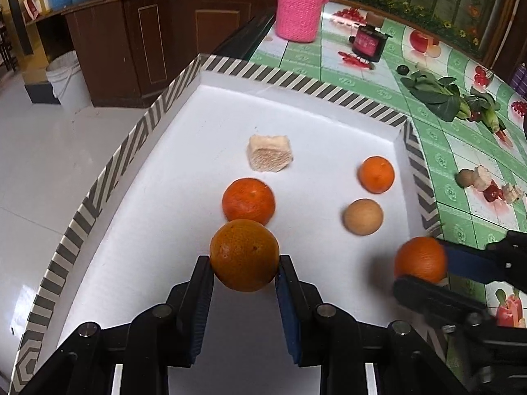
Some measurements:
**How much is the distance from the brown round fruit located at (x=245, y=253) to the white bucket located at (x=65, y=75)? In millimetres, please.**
1775 mm

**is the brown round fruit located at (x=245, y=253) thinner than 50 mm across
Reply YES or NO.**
YES

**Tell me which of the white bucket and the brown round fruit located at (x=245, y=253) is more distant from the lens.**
the white bucket

